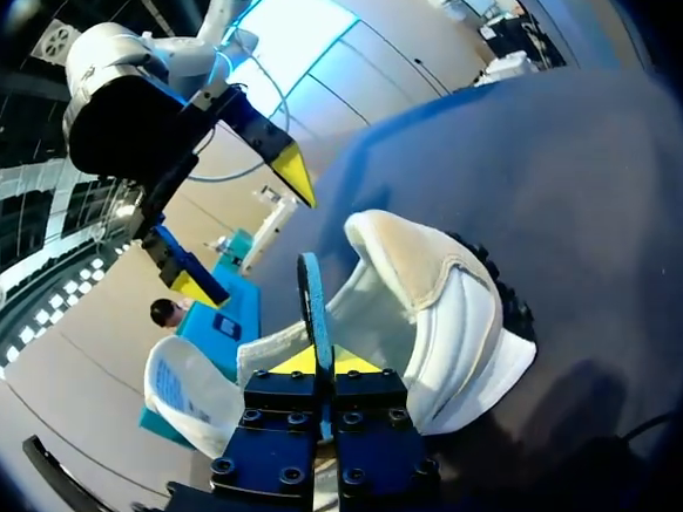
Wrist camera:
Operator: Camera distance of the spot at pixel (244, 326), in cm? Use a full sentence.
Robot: The distance between the lens and the spot at pixel (244, 326) is 44.3 cm.
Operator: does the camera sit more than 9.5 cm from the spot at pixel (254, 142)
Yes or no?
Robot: yes
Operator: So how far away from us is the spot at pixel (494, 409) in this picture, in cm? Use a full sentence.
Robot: Along the camera's viewing axis, the spot at pixel (494, 409) is 10.4 cm out.
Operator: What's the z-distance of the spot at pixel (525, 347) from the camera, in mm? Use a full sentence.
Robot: The z-distance from the camera to the spot at pixel (525, 347) is 101 mm.
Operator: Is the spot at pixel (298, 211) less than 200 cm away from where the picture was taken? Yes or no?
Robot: yes
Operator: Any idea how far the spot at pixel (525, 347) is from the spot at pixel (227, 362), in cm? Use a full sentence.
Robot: The actual distance between the spot at pixel (525, 347) and the spot at pixel (227, 362) is close to 36.0 cm.
